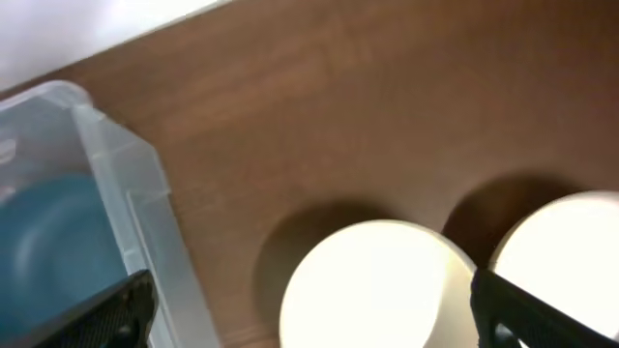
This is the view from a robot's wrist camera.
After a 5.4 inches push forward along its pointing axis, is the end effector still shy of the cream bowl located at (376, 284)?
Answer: yes
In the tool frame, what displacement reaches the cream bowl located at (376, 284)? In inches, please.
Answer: right 3.0 inches, down 7.2 inches, forward 7.5 inches
